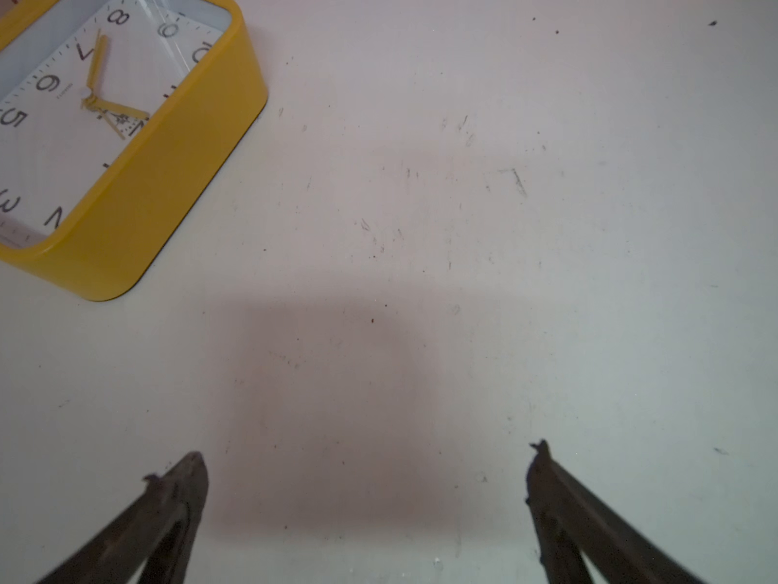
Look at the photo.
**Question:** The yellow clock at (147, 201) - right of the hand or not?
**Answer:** No.

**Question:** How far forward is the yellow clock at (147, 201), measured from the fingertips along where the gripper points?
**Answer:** 8 centimeters.

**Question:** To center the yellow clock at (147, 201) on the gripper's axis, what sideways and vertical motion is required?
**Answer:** Left by 9 centimeters / up by 6 centimeters.

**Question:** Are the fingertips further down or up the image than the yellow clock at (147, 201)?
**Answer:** Down.

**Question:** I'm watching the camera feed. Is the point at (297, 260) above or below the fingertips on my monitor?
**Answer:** Above.

